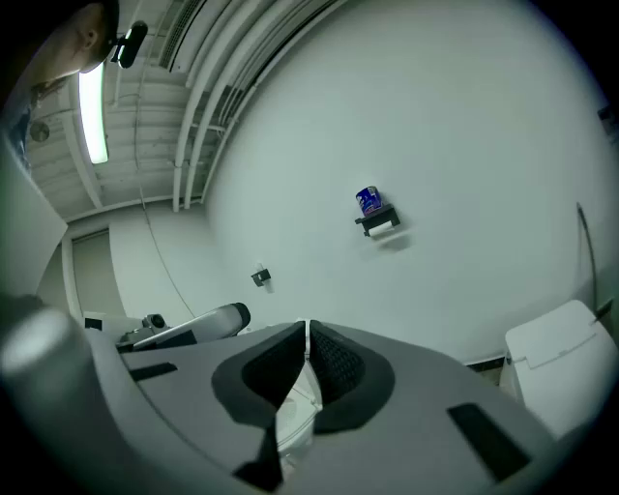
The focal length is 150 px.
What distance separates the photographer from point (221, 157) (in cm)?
148.3

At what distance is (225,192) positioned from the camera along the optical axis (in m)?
1.561

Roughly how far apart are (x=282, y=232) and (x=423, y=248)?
0.897 metres

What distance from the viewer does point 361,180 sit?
2.176 feet

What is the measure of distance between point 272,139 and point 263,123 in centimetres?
22.3

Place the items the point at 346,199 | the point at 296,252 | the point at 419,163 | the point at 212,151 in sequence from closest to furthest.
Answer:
the point at 419,163 < the point at 346,199 < the point at 296,252 < the point at 212,151

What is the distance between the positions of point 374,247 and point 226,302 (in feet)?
7.153

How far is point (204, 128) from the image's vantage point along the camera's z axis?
100.2cm

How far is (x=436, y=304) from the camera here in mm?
553

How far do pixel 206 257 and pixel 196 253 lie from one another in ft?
0.531

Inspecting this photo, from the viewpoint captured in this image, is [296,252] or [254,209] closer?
[296,252]

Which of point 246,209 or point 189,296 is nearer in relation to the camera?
point 246,209

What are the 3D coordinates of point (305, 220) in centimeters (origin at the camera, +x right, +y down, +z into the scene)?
(-3.0, -17.1, 93.8)

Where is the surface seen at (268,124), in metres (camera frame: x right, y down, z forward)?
(-0.327, -0.974, 0.931)

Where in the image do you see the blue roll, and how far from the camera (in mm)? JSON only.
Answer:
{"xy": [368, 201], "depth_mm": 582}

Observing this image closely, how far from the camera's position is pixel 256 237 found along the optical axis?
4.366 feet

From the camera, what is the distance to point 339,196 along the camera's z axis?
75.6 centimetres

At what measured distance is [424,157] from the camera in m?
0.465
